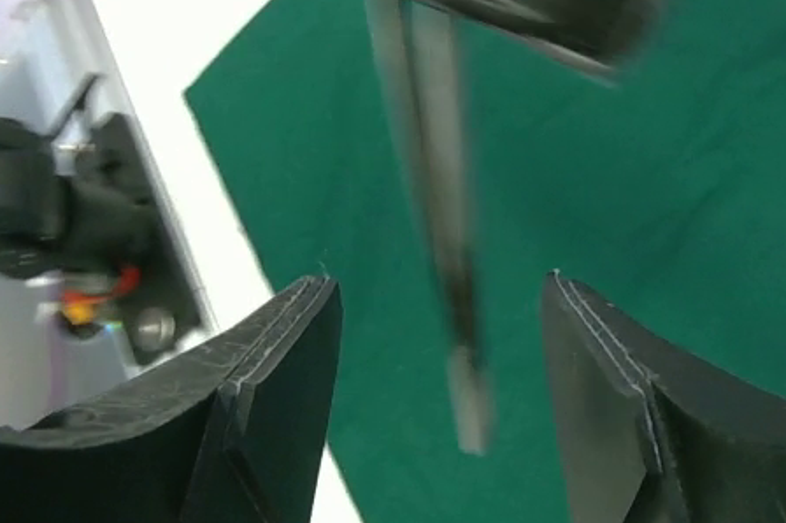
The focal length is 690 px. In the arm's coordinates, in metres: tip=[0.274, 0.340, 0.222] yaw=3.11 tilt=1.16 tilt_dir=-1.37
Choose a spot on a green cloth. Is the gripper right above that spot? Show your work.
Green cloth: pixel (781, 193)
Going straight down, the gripper lands at: (636, 324)
Gap right in the image ≈ 0.069 m
Gap up in the image ≈ 0.058 m
Image right, in the arm's axes = (cos(yaw), sin(yaw)) = (cos(3.11), sin(3.11)) = (-1.000, 0.032)
Image up, in the arm's axes = (-sin(yaw), cos(yaw)) = (-0.032, -1.000)
Move = gap right · image right + gap up · image up = 0.069 · (-1.000, 0.032) + 0.058 · (-0.032, -1.000) = (-0.071, -0.056) m
Target = tip + move = (0.274, 0.340) + (-0.071, -0.056) = (0.203, 0.284) m
Length of the move = √((-0.071)² + (-0.056)²) = 0.090 m
Lined up (within 0.02 m)? 0.090 ≥ 0.02, so no
